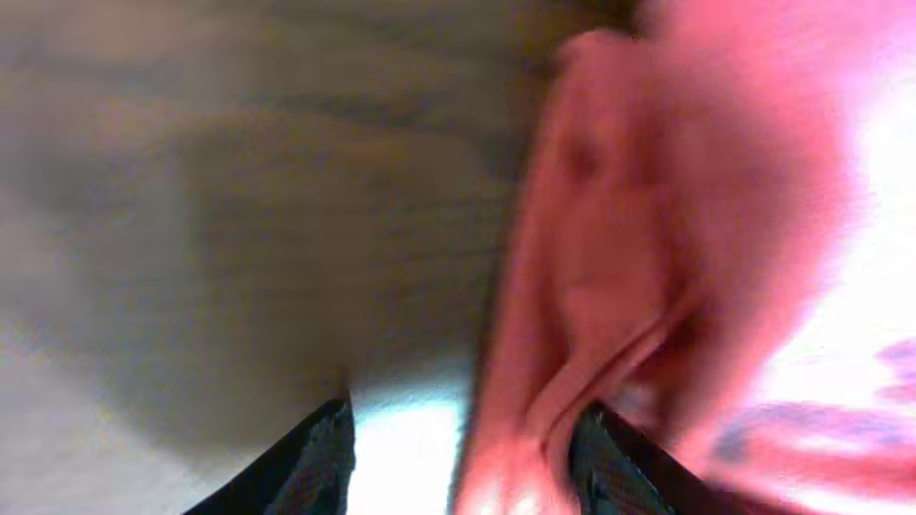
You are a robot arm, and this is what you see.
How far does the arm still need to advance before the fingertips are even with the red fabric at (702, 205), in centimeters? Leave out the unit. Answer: 3.1
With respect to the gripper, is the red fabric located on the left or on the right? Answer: right
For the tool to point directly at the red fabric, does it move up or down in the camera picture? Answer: up
